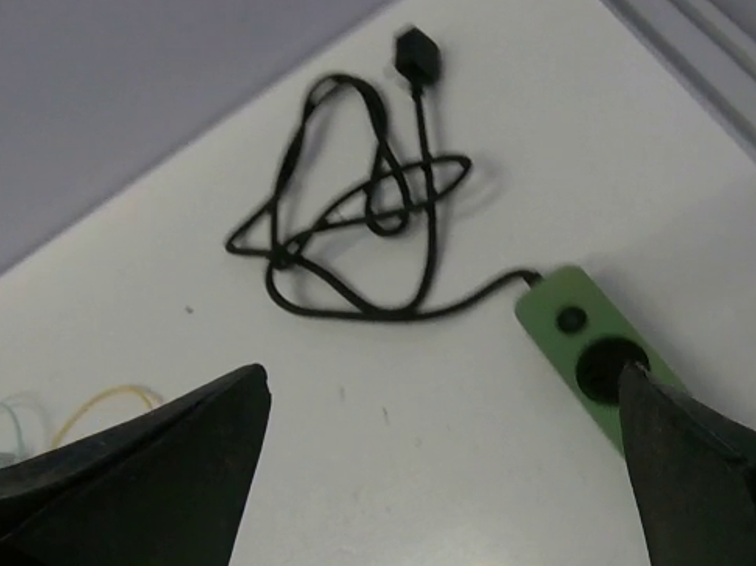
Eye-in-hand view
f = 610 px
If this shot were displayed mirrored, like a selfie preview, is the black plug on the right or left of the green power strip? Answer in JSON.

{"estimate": "right"}

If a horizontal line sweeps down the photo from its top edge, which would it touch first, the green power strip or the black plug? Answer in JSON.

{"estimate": "the black plug"}

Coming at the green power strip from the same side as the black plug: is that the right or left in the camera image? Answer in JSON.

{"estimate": "left"}

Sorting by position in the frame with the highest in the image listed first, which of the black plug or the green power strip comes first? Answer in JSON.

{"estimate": "the black plug"}

